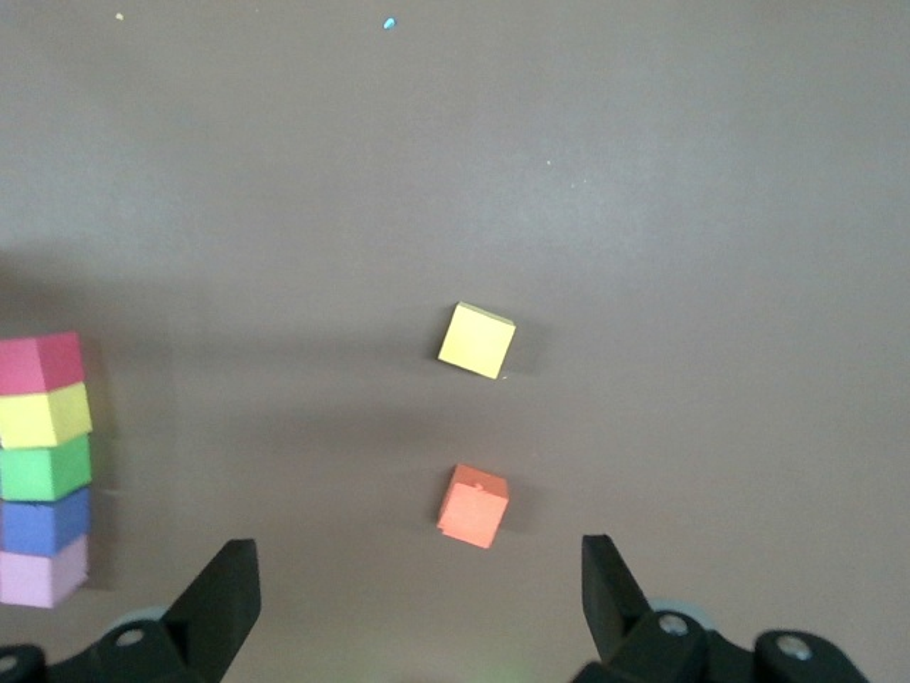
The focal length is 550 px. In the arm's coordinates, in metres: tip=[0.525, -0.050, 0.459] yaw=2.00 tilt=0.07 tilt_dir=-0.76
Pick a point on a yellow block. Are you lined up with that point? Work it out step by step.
Yellow block: at (478, 337)
Spot straight below the gripper: (468, 346)
Gap right in the image ≈ 0.011 m
Gap up in the image ≈ 0.009 m
Image right, in the arm's axes = (cos(yaw), sin(yaw)) = (cos(2.00), sin(2.00)) = (-0.416, 0.909)
Image up, in the arm's axes = (-sin(yaw), cos(yaw)) = (-0.909, -0.416)
Move = gap right × image right + gap up × image up = 0.011 × (-0.416, 0.909) + 0.009 × (-0.909, -0.416) = (-0.013, 0.006) m
New position = tip + move = (0.525, -0.050) + (-0.013, 0.006) = (0.512, -0.044) m
Length of the move = √((-0.013)² + 0.006²) = 0.014 m
Lined up (within 0.02 m)? 0.014 < 0.02, so yes
